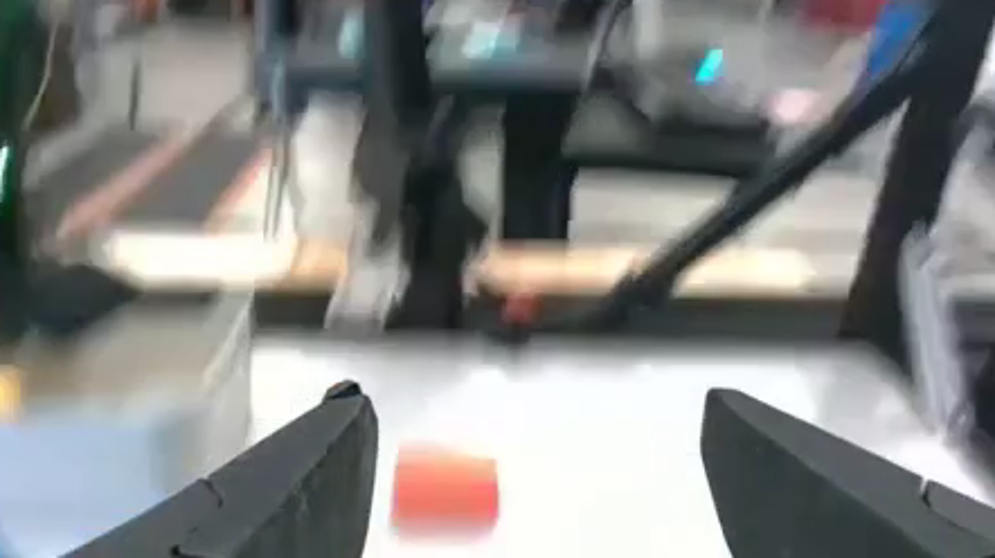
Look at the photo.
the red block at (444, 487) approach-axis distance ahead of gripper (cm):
24.8
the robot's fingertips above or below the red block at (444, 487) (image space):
above
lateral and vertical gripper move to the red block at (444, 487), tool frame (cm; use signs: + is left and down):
+2.9, +18.7
